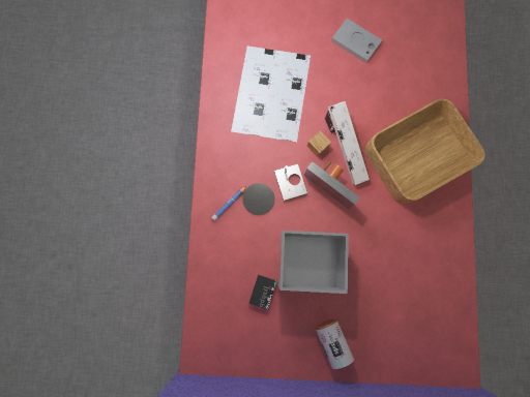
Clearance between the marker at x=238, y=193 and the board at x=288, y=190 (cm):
9.7
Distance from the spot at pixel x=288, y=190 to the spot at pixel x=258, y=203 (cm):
9.9
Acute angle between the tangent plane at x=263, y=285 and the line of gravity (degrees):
90
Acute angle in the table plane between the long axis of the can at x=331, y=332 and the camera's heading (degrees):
20
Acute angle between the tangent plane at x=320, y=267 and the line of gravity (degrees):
90
